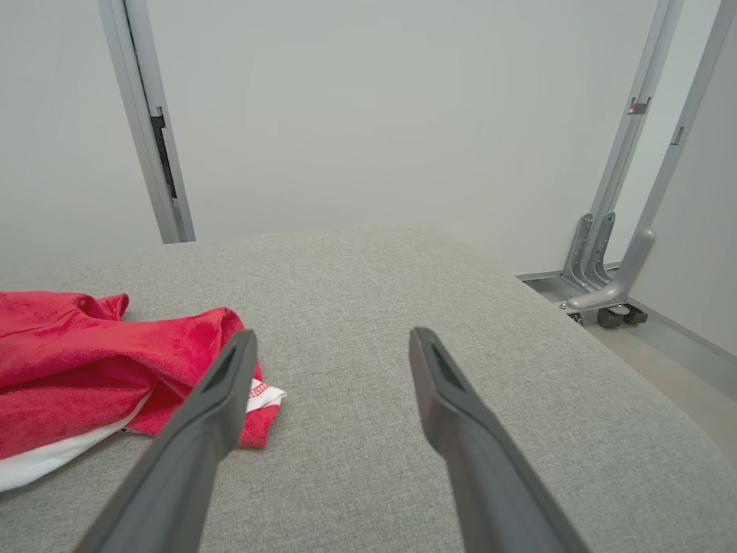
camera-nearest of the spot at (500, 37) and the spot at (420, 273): The spot at (420, 273)
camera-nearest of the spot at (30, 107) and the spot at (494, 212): The spot at (30, 107)
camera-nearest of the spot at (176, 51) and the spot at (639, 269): The spot at (176, 51)
